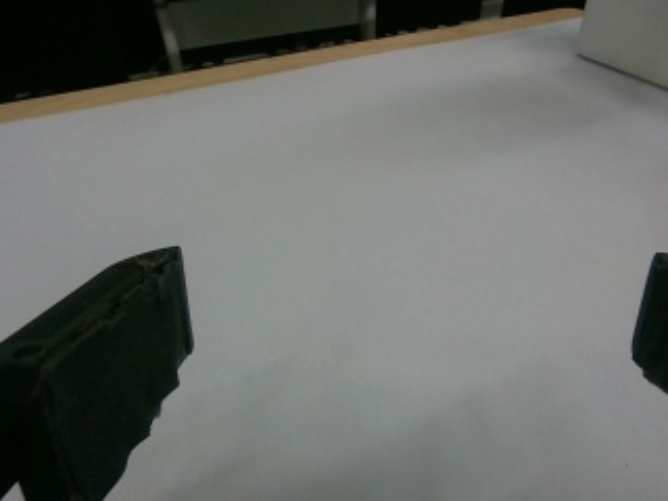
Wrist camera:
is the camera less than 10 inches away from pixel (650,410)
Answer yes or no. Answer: Yes
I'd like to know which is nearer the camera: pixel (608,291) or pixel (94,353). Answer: Pixel (94,353)
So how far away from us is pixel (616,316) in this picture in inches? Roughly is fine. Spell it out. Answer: Seven inches
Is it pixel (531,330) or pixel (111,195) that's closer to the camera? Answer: Pixel (531,330)
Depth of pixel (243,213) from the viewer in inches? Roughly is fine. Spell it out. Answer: Ten inches
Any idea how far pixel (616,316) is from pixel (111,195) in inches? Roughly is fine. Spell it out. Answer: Eleven inches
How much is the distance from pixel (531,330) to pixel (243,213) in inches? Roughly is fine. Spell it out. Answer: Six inches
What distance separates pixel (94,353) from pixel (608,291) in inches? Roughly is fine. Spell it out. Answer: Eight inches
